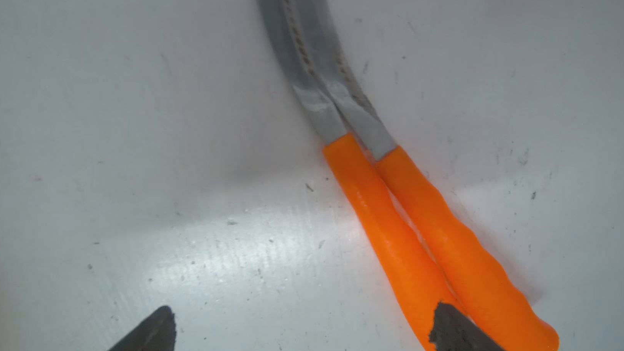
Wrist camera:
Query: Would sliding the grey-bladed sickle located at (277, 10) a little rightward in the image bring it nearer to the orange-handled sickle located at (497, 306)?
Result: yes
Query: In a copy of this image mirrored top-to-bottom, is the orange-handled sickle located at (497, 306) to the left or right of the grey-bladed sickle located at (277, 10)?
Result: right
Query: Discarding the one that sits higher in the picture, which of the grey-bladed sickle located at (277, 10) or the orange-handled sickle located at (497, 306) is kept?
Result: the orange-handled sickle
